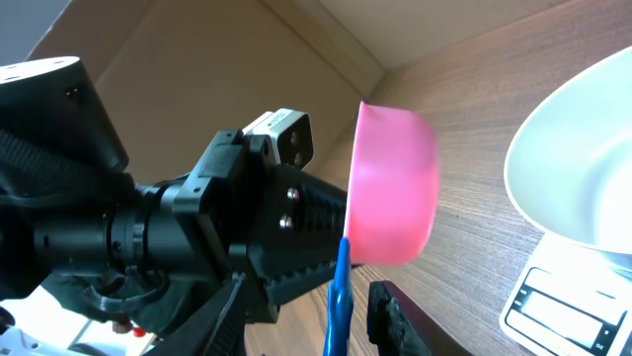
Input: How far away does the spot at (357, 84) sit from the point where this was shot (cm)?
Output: ~94.7cm
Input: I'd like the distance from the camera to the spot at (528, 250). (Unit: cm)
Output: ~30.6cm
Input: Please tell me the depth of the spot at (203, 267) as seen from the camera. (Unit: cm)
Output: ~16.0cm
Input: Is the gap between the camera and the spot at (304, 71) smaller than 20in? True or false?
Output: False
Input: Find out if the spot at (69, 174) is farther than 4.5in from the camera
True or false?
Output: True
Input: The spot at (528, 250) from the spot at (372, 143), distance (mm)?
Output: ~273mm
